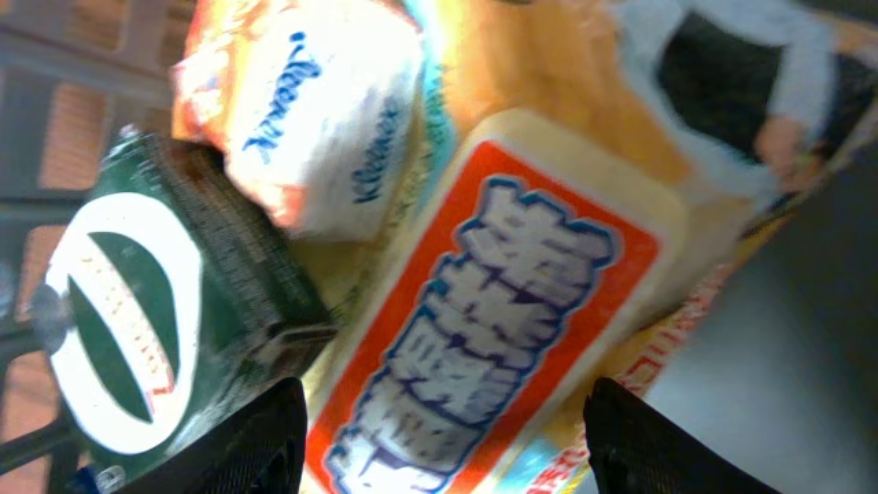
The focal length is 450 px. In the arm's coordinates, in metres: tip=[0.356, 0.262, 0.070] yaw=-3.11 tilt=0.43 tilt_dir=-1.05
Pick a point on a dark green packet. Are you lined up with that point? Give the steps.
Dark green packet: pixel (181, 314)
Going straight down, the gripper lands at: (438, 405)
Offset right in the image ≈ -0.046 m
Offset up in the image ≈ 0.021 m
Image right, in the arm's axes = (cos(yaw), sin(yaw)) = (cos(-3.11), sin(-3.11)) = (-1.000, -0.032)
Image up, in the arm's axes = (-sin(yaw), cos(yaw)) = (0.032, -1.000)
Move = offset right × image right + offset up × image up = -0.046 × (-1.000, -0.032) + 0.021 × (0.032, -1.000) = (0.047, -0.020) m
New position = tip + move = (0.356, 0.262) + (0.047, -0.020) = (0.403, 0.242) m
Distance to move = √(0.047² + (-0.020)²) = 0.051 m
Lined up (within 0.02 m)? 0.051 ≥ 0.02, so no
